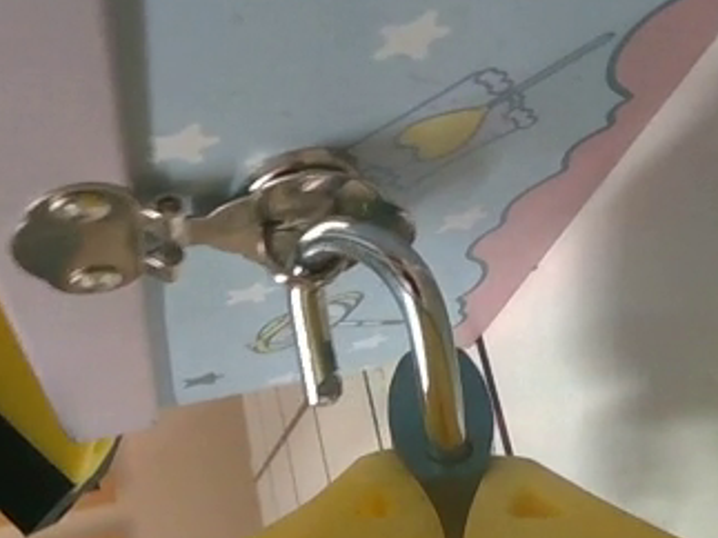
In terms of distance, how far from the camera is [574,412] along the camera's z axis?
5.23 inches

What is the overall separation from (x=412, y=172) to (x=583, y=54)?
2.2 centimetres

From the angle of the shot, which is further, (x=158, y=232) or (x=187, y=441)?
(x=187, y=441)

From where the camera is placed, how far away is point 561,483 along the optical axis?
85mm

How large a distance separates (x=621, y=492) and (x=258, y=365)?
5.5cm

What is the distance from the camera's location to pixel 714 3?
3.12 inches

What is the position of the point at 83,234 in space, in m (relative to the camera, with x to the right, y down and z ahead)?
(-0.026, -0.003, 0.087)

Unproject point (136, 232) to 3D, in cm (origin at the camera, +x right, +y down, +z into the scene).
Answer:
(-2.2, -0.4, 8.9)

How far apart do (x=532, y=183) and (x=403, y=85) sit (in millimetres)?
32

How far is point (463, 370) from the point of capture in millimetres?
100

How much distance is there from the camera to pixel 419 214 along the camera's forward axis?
0.104 meters

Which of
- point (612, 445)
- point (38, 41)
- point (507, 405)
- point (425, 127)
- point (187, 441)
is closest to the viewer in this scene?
point (38, 41)

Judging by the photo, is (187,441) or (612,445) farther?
(187,441)

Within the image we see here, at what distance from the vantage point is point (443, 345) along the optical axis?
9.2 centimetres

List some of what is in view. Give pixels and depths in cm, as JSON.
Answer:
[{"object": "padlock", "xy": [441, 423], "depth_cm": 9.2}, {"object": "silver shackle", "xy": [396, 270], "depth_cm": 9.1}, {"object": "metal hasp", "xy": [296, 192], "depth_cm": 8.7}]

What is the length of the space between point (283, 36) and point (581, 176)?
2.09 inches

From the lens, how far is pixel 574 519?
0.078 metres

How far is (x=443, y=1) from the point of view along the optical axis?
68 mm
